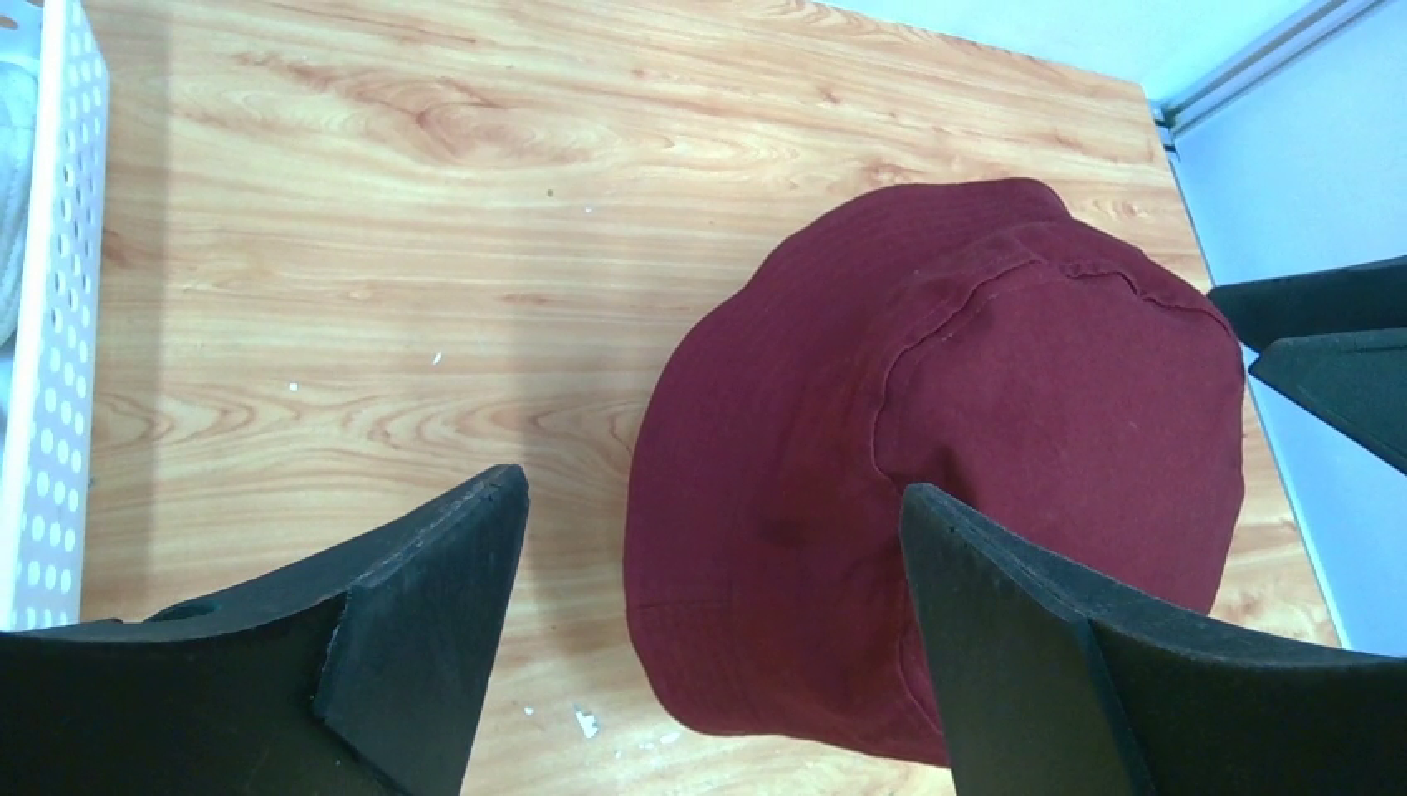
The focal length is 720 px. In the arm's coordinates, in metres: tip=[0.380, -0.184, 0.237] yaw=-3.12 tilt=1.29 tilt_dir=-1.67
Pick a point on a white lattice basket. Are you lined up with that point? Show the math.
White lattice basket: pixel (60, 249)
Spot straight below the gripper: (534, 607)
Error right in the picture: about -0.195 m
Error up in the picture: about 0.107 m
Picture right, in the arm's axes = (cos(yaw), sin(yaw)) = (cos(-3.12), sin(-3.12)) = (-1.000, -0.022)
Picture up, in the arm's axes = (-sin(yaw), cos(yaw)) = (0.022, -1.000)
Move = error right * picture right + error up * picture up = -0.195 * (-1.000, -0.022) + 0.107 * (0.022, -1.000) = (0.197, -0.103) m
New position = tip + move = (0.380, -0.184) + (0.197, -0.103) = (0.577, -0.287) m
Length of the move = sqrt(0.197^2 + (-0.103)^2) = 0.222 m
Lined up (within 0.02 m)? 0.222 >= 0.02, so no
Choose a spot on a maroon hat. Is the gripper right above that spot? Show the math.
Maroon hat: pixel (954, 344)
Spot straight below the gripper: (534, 607)
Error right in the picture: about 0.070 m
Error up in the picture: about 0.051 m
Picture right, in the arm's axes = (cos(yaw), sin(yaw)) = (cos(-3.12), sin(-3.12)) = (-1.000, -0.022)
Picture up, in the arm's axes = (-sin(yaw), cos(yaw)) = (0.022, -1.000)
Move = error right * picture right + error up * picture up = 0.070 * (-1.000, -0.022) + 0.051 * (0.022, -1.000) = (-0.069, -0.053) m
New position = tip + move = (0.380, -0.184) + (-0.069, -0.053) = (0.311, -0.237) m
Length of the move = sqrt((-0.069)^2 + (-0.053)^2) = 0.087 m
Lined up (within 0.02 m)? 0.087 >= 0.02, so no
